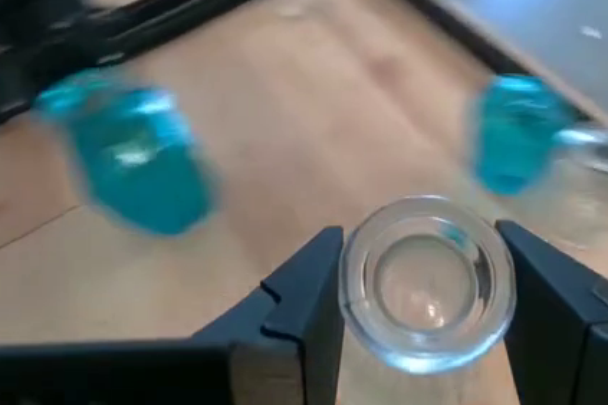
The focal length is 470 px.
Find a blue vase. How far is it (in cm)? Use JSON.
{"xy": [120, 119], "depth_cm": 26.4}
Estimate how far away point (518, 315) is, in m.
0.084
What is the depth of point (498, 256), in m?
0.090
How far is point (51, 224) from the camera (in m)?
0.370
